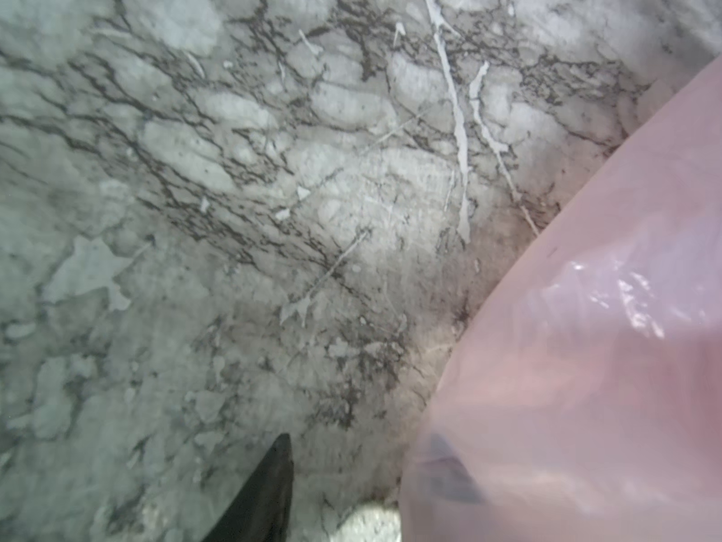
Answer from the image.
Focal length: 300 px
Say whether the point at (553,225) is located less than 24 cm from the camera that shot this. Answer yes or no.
yes

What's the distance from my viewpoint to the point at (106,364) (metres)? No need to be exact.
about 0.08 m

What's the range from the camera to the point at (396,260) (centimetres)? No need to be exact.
about 11 cm

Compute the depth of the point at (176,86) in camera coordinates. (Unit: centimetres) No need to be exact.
about 9 cm

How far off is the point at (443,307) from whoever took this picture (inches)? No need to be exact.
about 5 in

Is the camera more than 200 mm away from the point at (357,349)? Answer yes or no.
no

